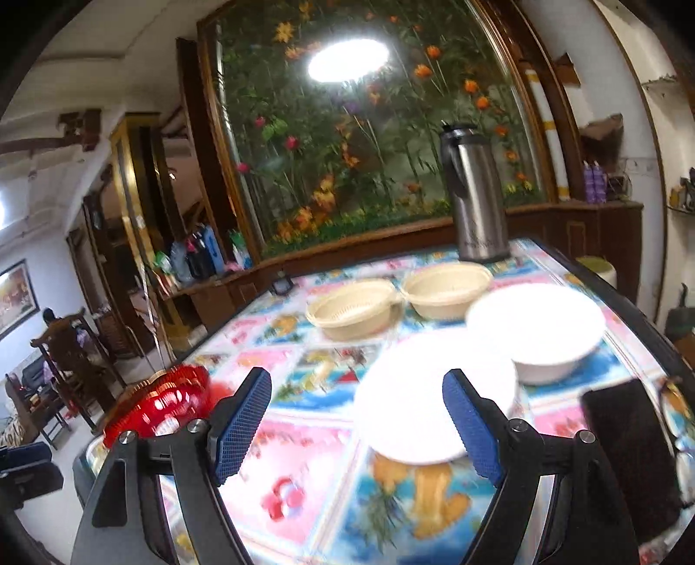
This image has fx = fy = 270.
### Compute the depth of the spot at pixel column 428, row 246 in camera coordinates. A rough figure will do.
132 centimeters.

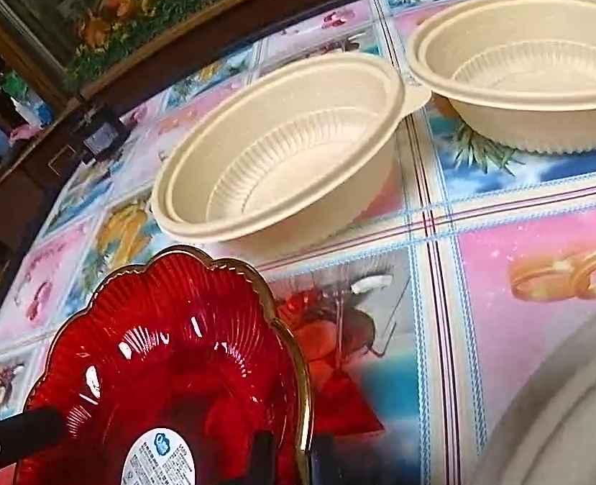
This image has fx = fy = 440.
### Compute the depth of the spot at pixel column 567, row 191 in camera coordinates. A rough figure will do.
17 centimeters.

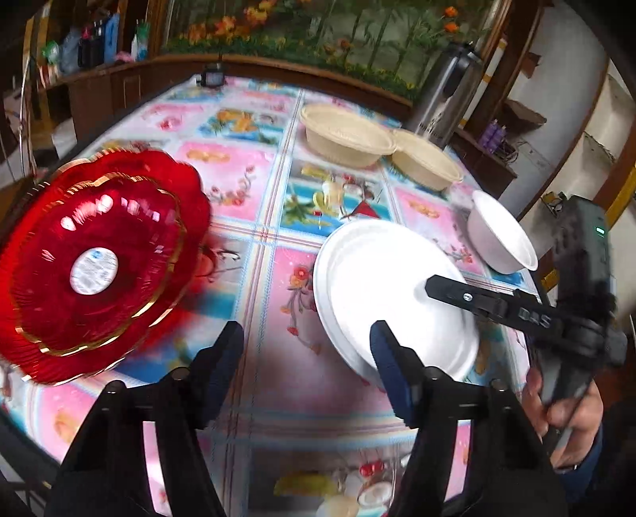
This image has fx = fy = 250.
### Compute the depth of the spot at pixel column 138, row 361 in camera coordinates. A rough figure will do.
12 centimeters.

